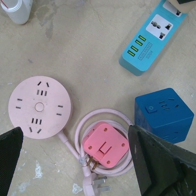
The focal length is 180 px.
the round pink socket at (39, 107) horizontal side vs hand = Left
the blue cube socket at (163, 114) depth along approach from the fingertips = 55 millimetres
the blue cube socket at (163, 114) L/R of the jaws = Right
